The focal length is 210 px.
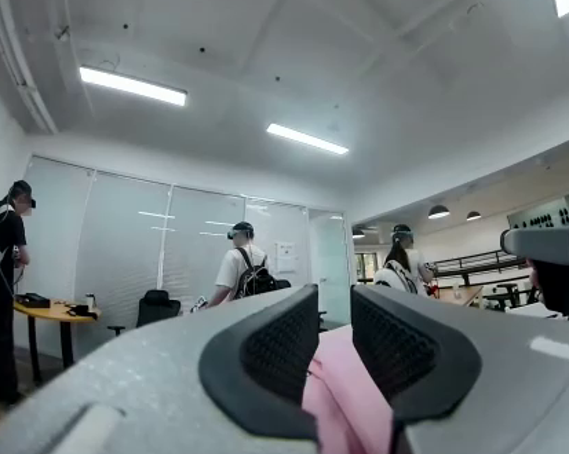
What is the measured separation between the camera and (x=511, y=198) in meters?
3.950

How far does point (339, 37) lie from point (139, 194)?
10.977 ft

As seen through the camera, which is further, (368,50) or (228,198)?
(228,198)

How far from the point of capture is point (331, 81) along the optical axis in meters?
2.551

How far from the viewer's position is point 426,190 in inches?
110.76

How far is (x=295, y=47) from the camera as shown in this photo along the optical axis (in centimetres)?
205.4

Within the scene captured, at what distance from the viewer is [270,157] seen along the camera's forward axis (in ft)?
12.336

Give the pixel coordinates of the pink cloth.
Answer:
[342, 416]

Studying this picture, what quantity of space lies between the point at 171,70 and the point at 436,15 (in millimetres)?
3536

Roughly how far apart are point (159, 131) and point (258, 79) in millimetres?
1734

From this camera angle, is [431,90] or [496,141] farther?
[431,90]

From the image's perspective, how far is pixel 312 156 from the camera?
4170 millimetres

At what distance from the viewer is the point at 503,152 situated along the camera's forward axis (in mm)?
1659

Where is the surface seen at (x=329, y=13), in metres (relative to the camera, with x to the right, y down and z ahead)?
(0.375, -2.372, 1.535)

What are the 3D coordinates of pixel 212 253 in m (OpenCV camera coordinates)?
(-1.016, 0.392, 3.030)

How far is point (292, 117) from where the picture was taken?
3.223 meters

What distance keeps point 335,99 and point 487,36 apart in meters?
2.540

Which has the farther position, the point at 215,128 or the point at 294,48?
the point at 215,128
